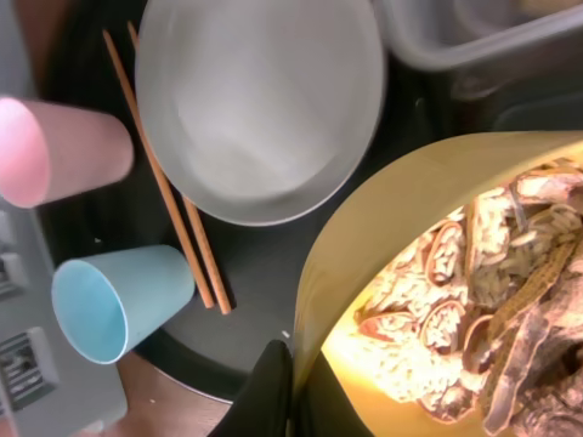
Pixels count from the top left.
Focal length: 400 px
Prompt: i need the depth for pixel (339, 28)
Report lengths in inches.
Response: About 9.3 inches

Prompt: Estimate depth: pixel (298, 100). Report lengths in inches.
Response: About 10.2 inches

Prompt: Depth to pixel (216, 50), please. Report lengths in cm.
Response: About 27.8 centimetres

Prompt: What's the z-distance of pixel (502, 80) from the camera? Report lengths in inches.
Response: About 8.1 inches

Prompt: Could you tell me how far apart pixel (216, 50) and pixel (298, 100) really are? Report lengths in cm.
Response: About 7.3 centimetres

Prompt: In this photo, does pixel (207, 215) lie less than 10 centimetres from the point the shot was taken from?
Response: Nope

